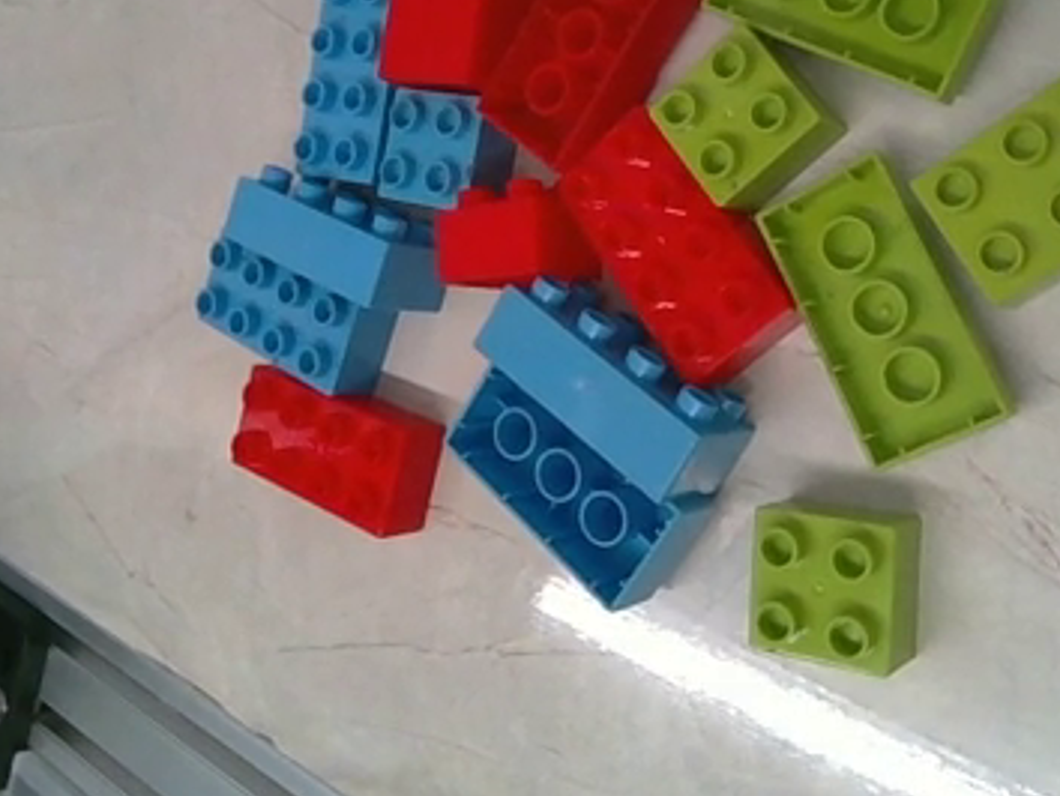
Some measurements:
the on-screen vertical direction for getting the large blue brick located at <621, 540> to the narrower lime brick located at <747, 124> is up
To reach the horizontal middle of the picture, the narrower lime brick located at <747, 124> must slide left.
